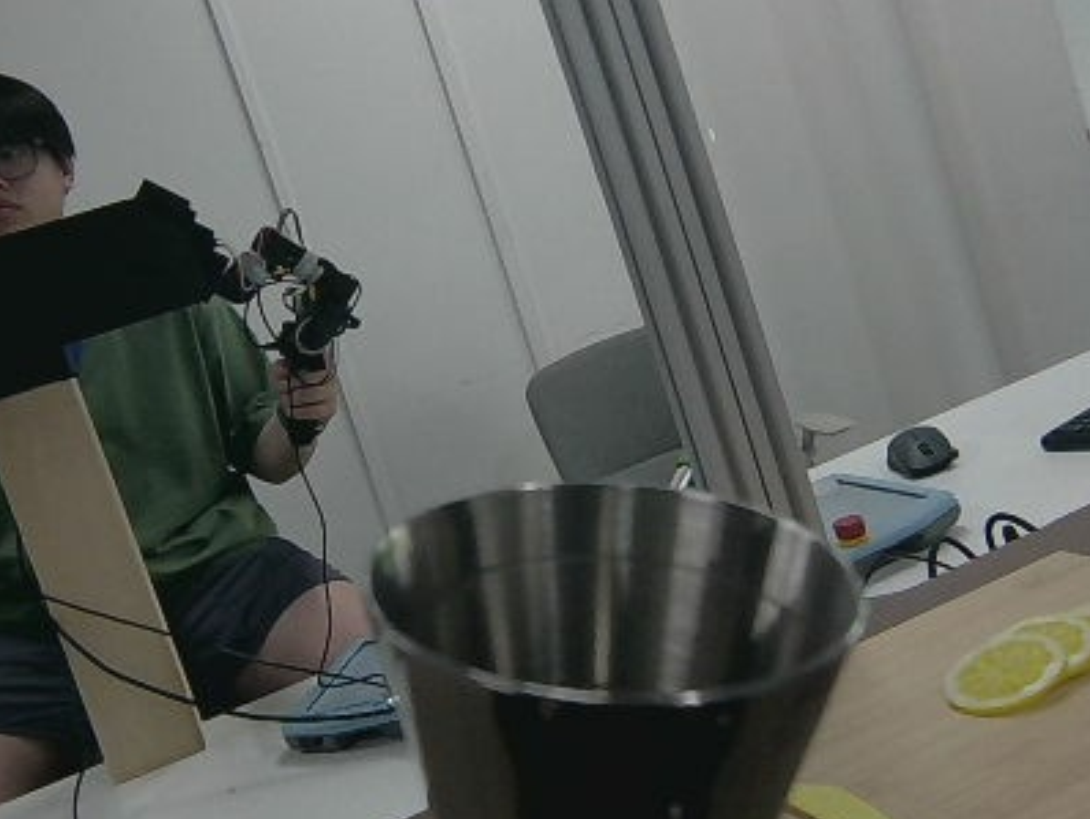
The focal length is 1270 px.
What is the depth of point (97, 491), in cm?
124.4
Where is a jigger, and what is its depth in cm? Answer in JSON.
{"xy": [612, 806], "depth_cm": 15.4}
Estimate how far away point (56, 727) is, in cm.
147.2
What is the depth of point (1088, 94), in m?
2.41
